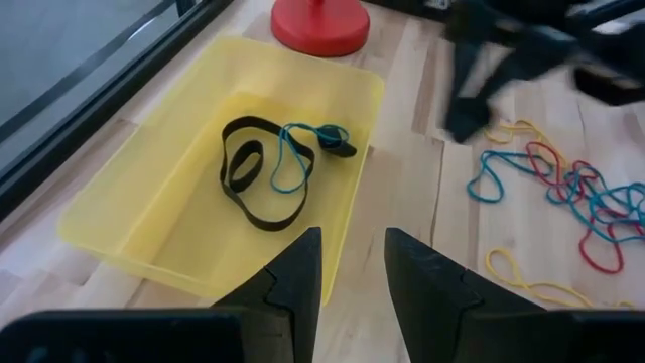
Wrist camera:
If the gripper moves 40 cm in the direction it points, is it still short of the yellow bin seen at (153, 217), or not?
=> No.
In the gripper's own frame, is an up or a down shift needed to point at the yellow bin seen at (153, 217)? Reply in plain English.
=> You'd move down.
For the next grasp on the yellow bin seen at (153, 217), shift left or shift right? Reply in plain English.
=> left
